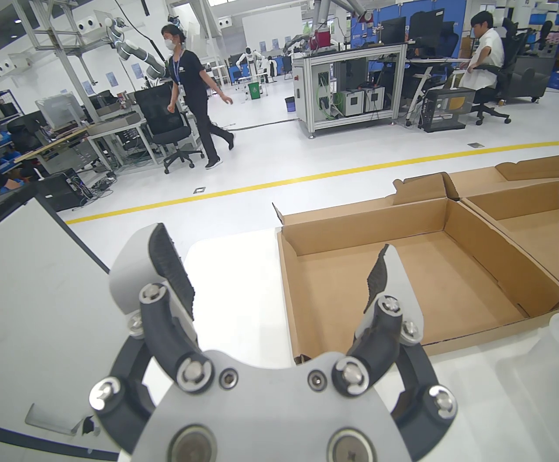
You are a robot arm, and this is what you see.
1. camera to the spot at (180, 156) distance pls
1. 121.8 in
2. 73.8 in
1
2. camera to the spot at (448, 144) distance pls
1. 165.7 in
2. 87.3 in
2
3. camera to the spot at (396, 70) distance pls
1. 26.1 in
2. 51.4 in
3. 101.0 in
3
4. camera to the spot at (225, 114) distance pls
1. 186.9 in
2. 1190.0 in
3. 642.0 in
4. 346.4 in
1
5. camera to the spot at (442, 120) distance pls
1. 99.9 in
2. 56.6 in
1
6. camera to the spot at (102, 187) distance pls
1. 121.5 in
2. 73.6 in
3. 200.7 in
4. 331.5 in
1
